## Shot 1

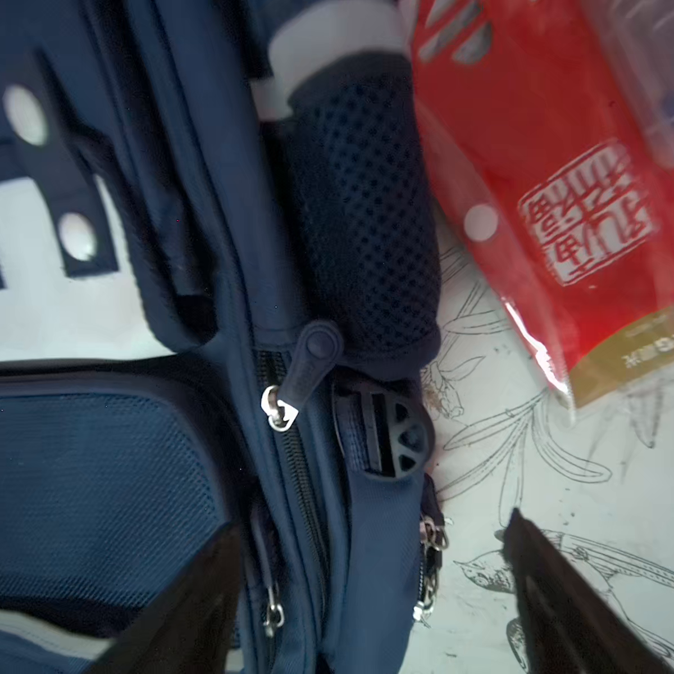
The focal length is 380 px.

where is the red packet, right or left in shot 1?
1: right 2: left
1: right
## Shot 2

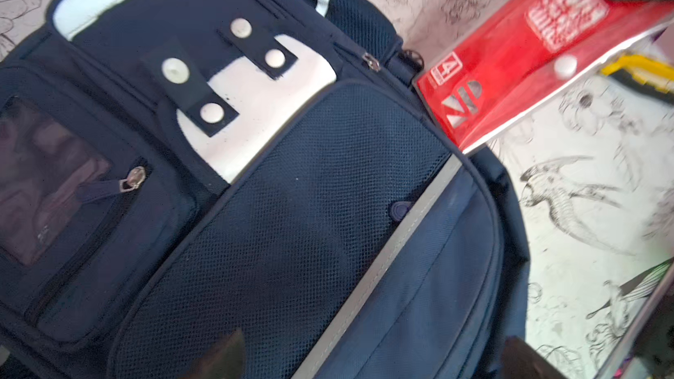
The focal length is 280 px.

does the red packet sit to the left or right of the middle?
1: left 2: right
2: right
